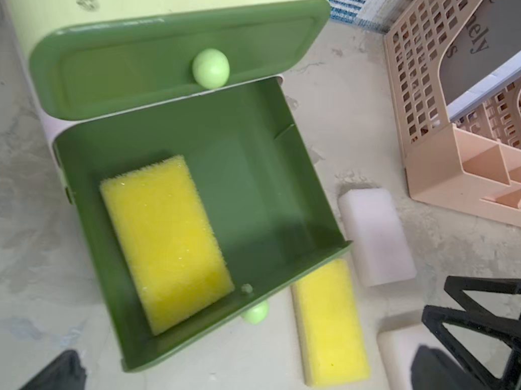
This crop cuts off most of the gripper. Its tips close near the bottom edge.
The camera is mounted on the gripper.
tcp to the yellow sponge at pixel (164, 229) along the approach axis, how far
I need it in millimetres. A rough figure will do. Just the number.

151

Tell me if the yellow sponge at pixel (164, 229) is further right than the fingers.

nope

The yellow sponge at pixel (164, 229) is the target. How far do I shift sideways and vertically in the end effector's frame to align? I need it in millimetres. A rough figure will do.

left: 69 and down: 63

